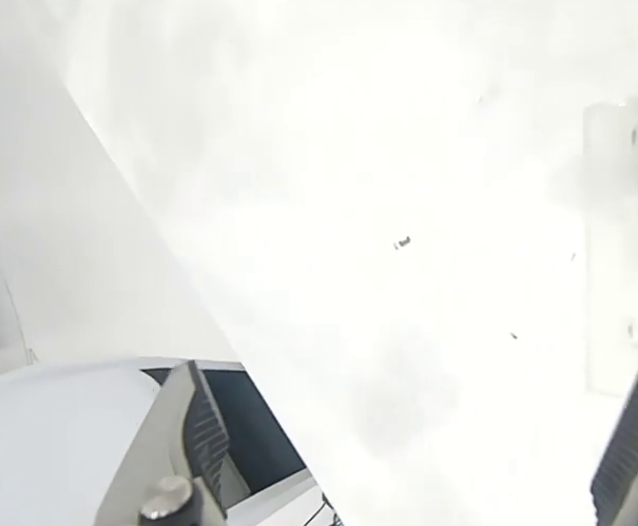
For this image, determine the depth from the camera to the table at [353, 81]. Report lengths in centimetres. 25.3
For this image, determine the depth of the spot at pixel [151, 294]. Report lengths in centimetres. 227.9
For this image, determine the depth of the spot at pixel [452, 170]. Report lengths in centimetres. 21.5
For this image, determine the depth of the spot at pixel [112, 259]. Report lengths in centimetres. 248.7
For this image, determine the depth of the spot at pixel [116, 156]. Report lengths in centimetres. 47.7
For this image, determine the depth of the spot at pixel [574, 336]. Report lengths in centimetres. 18.0
